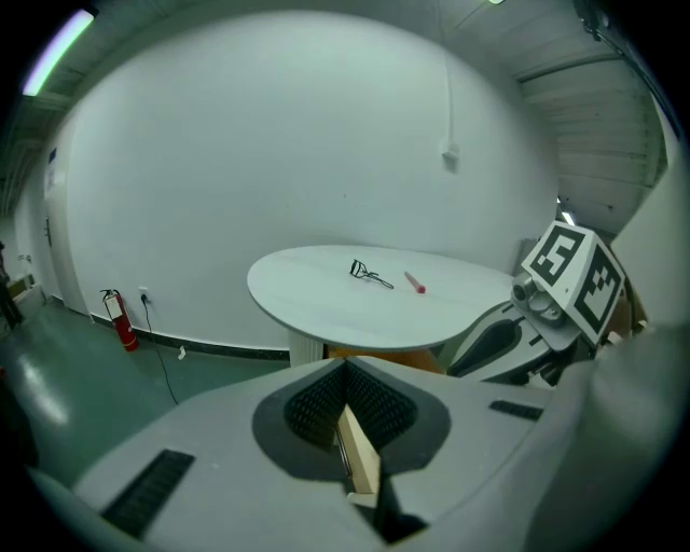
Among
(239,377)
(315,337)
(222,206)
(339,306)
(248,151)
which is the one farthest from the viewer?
(239,377)

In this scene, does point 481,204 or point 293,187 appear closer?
point 293,187

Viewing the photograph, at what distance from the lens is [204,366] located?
0.754m

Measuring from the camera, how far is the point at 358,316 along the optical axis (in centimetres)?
21.5

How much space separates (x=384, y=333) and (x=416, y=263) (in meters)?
0.451

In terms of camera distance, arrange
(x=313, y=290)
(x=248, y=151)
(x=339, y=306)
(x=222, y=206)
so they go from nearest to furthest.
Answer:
1. (x=339, y=306)
2. (x=313, y=290)
3. (x=248, y=151)
4. (x=222, y=206)

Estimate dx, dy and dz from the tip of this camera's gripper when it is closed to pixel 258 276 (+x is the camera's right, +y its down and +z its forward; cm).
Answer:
(-17.4, -5.4, 18.4)

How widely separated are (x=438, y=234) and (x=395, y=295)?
0.729 m

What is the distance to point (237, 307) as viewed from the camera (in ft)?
2.537

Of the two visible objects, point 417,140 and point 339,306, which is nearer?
point 339,306

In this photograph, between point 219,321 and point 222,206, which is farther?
point 219,321

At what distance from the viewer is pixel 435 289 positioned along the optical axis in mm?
344

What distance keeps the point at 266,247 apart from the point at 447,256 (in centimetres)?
98.9

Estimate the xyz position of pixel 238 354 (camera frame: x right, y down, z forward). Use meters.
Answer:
(-0.655, 0.482, 0.857)

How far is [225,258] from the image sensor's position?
67.5 cm

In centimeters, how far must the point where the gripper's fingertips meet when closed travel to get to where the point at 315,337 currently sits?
7.4

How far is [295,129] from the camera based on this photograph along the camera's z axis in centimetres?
53.5

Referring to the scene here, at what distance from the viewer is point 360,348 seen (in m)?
0.163

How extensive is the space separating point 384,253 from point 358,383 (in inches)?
23.88

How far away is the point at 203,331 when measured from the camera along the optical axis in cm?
78.6

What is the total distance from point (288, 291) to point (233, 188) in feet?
2.125

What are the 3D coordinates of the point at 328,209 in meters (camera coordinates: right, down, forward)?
(-0.069, -0.298, 0.685)

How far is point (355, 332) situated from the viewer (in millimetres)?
182

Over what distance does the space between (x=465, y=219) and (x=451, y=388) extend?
108.3 cm

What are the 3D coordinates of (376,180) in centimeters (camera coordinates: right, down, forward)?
(14.9, -44.0, 67.1)

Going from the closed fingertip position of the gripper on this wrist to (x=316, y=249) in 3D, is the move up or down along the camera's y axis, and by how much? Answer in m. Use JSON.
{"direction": "up", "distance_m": 0.152}

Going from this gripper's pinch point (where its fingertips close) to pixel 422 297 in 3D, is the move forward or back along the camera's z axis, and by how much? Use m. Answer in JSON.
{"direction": "forward", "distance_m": 0.189}
